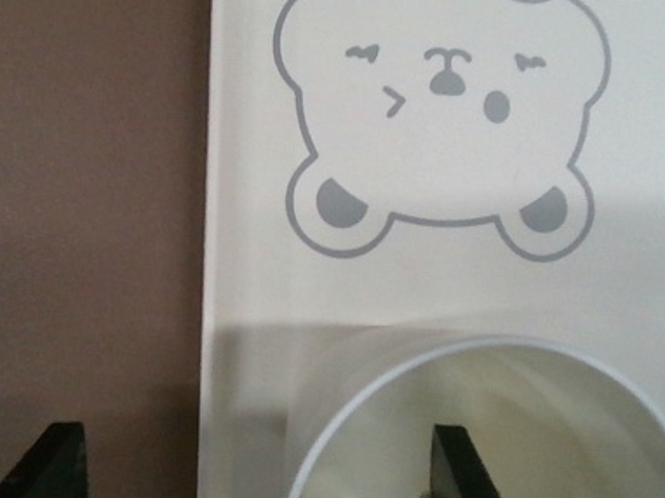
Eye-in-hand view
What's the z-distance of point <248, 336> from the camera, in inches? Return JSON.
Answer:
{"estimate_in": 8}
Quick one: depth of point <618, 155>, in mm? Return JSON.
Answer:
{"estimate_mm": 212}
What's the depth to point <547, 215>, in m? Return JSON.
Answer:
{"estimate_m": 0.21}
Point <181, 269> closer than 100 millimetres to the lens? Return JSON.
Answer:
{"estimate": false}
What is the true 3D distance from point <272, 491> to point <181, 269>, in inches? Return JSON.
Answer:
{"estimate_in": 3}
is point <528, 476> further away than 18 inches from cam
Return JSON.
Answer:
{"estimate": false}
